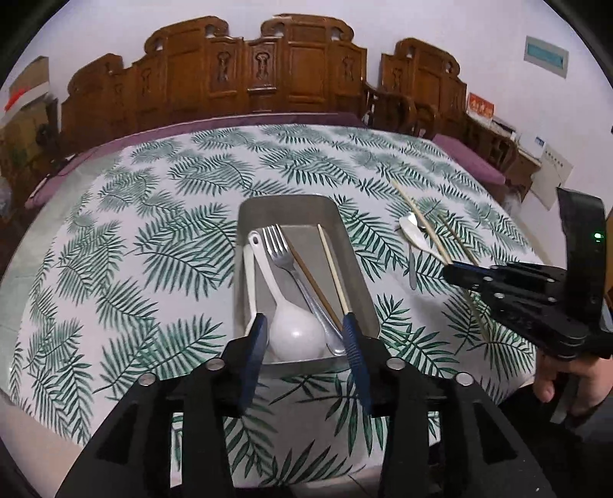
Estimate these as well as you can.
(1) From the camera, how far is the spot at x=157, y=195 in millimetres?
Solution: 374 mm
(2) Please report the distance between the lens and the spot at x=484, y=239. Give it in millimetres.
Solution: 371 mm
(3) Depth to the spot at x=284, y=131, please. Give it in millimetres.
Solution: 609 mm
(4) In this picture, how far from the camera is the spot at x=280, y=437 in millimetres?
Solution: 165 mm
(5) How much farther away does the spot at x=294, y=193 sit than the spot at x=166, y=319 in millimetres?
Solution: 169 mm
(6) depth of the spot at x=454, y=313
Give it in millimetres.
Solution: 261 mm
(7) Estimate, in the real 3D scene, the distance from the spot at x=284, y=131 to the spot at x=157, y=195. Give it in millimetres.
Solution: 408 mm
